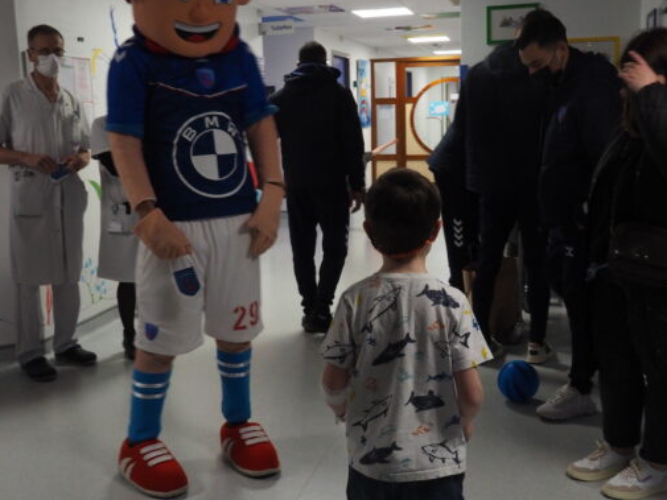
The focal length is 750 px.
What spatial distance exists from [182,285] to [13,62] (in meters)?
2.09

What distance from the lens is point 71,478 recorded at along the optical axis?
2434mm

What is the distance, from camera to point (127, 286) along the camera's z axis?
3.61 m

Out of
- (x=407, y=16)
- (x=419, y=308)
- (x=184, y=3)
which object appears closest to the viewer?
(x=419, y=308)

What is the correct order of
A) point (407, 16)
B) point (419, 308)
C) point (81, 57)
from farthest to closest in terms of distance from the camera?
point (407, 16), point (81, 57), point (419, 308)

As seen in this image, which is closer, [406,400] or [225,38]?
[406,400]

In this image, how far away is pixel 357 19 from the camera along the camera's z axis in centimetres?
903

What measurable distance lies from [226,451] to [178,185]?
928mm

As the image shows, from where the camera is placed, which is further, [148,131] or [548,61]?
[548,61]

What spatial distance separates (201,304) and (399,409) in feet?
3.44

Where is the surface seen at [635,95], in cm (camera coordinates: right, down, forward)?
(74, -38, 186)

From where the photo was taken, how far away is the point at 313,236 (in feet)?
13.1

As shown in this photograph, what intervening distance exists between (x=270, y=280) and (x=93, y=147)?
2449 mm

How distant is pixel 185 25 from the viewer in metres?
2.16

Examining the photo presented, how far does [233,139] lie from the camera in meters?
2.27

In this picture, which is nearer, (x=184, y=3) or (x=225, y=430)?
(x=184, y=3)

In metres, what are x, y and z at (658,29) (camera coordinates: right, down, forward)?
(0.84, -0.57, 1.96)

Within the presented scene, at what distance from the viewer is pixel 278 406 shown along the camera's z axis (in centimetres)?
299

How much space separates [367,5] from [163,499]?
6670 millimetres

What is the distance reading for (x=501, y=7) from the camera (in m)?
5.01

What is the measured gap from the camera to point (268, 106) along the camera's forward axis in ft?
7.85

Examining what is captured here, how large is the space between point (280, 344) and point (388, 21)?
669cm

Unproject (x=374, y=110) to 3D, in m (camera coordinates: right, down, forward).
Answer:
(0.57, -1.95, 10.51)
